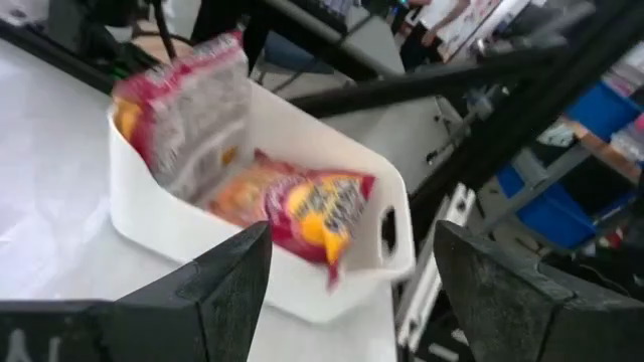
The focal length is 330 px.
[request] Work out how far the spot at (53, 295) is from the camera's viewpoint. I need it in mm. No need to be exact. Reply in plain English.
[reply] Close to 170 mm.
[request] What's the distance from my viewpoint to the spot at (339, 301)? I need it in mm. No need to be exact. Reply in plain English.
[reply] Somewhere near 219 mm.
[request] The spot at (509, 230) — depth? I need it in mm. No need to be exact. Reply in plain English.
[reply] It's about 2641 mm away.
[request] What's the camera's distance to the spot at (576, 149)? I need it in mm. No need to be exact. Reply in plain English.
[reply] Looks like 1722 mm.
[request] Tell me the distance from the viewpoint to the spot at (238, 100). I need it in mm. No need to be exact. Reply in plain English.
[reply] Its depth is about 247 mm.
[request] Guess how far the spot at (51, 81) is from the lens. I need it in mm. No need to be exact. Reply in plain English.
[reply] About 271 mm.
[request] The spot at (529, 143) is how far from the camera? I need it in mm. No need to be exact. Reply in plain English.
[reply] I'd say 277 mm.
[request] Estimate the distance that separates the spot at (238, 100) and the spot at (51, 81). I need it in mm. No need to be exact. Reply in plain English.
[reply] That's roughly 168 mm.
